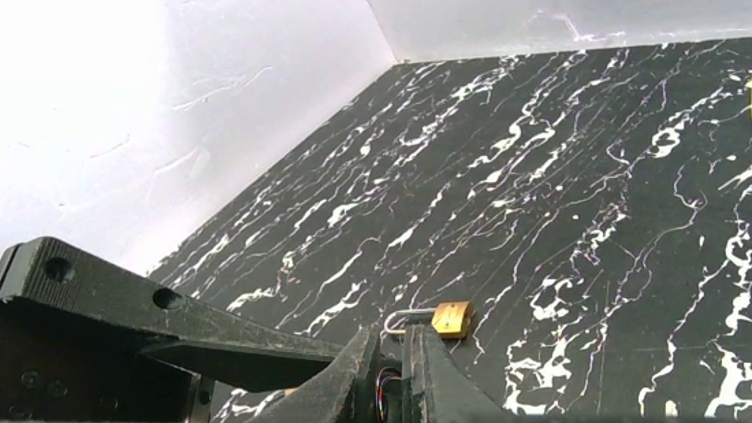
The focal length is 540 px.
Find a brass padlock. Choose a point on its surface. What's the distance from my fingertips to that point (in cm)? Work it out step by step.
Where the fingertips would meet: pixel (392, 335), depth: about 14.9 cm
Brass padlock: pixel (453, 316), depth: about 40.1 cm
Ahead = object depth - fingertip depth = 40.1 - 14.9 = 25.2 cm
Right of the fingertips: about 3.1 cm
Down from the fingertips: about 1.4 cm
Distance = sqrt(ahead^2 + right^2 + down^2) = sqrt(25.2^2 + 3.1^2 + 1.4^2) = 25.4 cm
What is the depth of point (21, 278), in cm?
15.7
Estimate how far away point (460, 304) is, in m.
0.409
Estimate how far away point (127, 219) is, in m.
0.736
